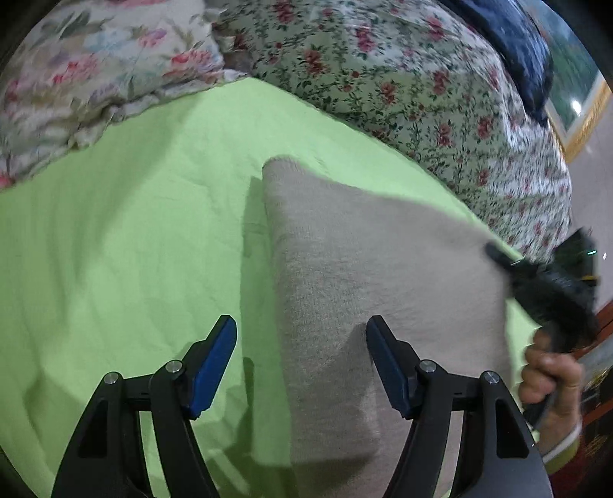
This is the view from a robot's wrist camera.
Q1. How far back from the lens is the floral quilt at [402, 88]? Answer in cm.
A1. Approx. 29.9 cm.

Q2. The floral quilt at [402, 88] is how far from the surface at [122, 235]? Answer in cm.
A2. Approx. 44.0 cm.

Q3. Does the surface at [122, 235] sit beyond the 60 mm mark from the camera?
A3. Yes.

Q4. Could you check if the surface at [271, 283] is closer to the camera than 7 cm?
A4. No.

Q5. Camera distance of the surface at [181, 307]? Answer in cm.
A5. Approx. 14.1 cm.

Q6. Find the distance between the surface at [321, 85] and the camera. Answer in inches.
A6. Approx. 12.8 in.

